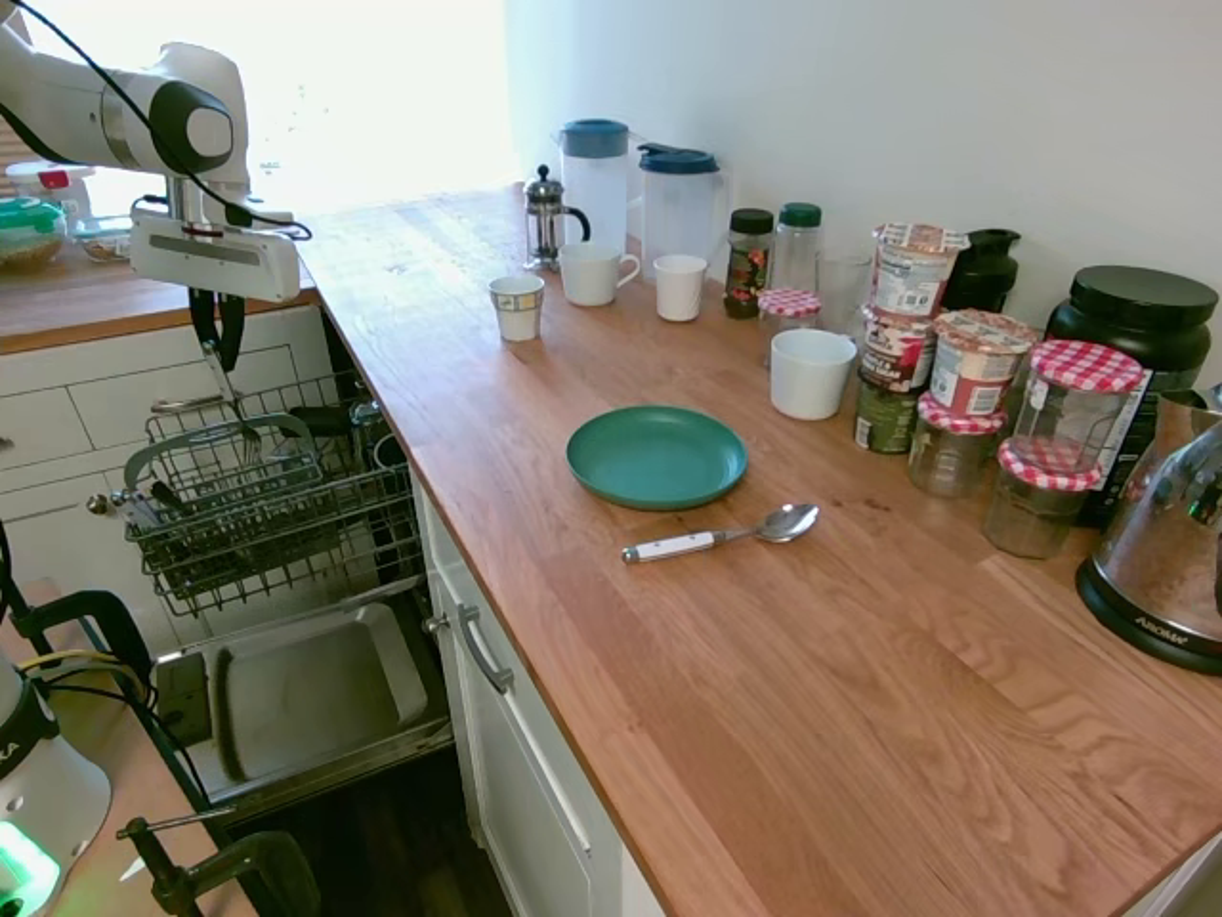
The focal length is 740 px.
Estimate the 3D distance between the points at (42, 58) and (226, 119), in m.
0.154
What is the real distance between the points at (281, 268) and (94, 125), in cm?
20.7
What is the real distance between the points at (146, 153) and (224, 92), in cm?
12.5
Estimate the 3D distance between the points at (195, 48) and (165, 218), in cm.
19.1
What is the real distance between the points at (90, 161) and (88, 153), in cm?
1.3
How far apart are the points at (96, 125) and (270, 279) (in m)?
0.207
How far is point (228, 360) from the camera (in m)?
0.908
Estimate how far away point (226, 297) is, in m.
0.873
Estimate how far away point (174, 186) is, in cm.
80.5
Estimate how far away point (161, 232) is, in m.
0.855
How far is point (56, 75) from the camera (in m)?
0.698
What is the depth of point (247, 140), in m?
0.829
